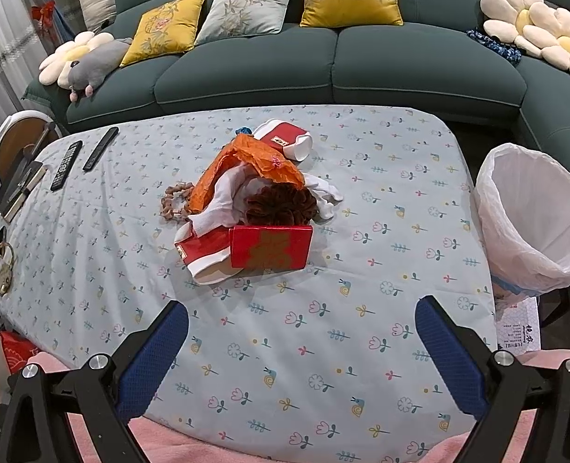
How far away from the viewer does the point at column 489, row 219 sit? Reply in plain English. From the viewpoint of this photo, the point at column 489, row 219 is 0.309 m away.
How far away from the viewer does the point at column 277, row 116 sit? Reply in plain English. From the viewpoint of this photo, the point at column 277, row 116 is 0.545 m away.
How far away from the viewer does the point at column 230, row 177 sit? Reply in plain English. From the viewpoint of this photo, the point at column 230, row 177 is 0.373 m away.
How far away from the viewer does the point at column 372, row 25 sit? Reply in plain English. From the viewpoint of this photo, the point at column 372, row 25 is 0.904 m away.
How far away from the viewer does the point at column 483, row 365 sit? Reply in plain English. From the viewpoint of this photo, the point at column 483, row 365 is 0.063 m away.
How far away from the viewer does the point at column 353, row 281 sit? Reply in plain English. From the viewpoint of this photo, the point at column 353, row 281 is 0.330 m away.
